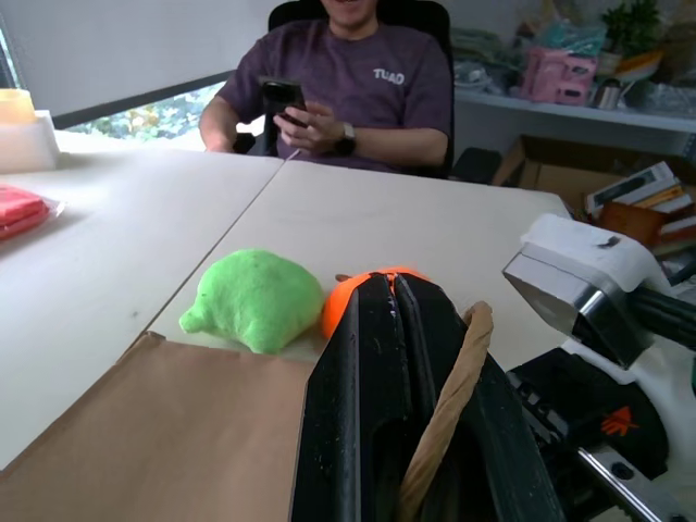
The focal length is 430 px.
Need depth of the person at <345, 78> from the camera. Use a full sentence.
The distance between the lens and the person at <345, 78> is 96.7 cm.

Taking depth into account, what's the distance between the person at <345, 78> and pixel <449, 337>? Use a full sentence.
The straight-line distance between the person at <345, 78> and pixel <449, 337> is 99.4 cm.

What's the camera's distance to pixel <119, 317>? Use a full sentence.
The distance between the lens and pixel <119, 317> is 32.4 cm.

